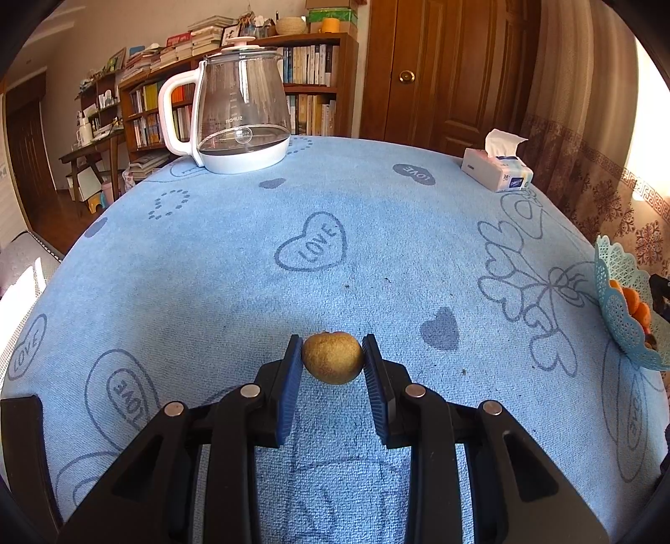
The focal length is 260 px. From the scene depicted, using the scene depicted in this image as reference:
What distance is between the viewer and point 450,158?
44.4 centimetres

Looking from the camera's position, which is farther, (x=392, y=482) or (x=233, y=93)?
(x=233, y=93)

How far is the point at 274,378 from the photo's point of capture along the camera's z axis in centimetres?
8.8

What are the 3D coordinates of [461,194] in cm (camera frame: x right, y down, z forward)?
(18.3, -11.6, 32.2)

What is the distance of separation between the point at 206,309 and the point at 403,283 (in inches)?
5.82

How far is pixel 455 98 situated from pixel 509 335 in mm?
1265

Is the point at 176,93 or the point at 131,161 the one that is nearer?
the point at 176,93

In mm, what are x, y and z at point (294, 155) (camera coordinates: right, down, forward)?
(-61, -191, 375)

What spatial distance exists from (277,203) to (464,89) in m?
1.234

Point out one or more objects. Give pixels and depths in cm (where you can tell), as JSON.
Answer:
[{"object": "bookshelf", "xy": [310, 84], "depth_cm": 92.8}, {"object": "blue tablecloth", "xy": [293, 234], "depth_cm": 22.8}, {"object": "glass kettle", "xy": [235, 109]}, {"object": "tissue pack", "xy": [498, 168], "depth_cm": 33.1}, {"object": "small brown kiwi", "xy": [333, 363], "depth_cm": 10.7}, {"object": "wooden door", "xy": [440, 71], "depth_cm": 85.6}]

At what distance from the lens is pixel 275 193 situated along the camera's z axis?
0.279m

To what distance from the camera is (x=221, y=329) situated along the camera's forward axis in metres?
0.154

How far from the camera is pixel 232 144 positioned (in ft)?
0.975

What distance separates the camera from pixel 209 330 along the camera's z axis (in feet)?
0.500

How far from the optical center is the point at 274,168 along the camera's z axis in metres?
0.333

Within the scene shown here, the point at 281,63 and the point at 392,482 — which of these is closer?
the point at 392,482

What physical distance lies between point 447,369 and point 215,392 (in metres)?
0.140

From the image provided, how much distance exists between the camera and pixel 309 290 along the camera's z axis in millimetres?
184
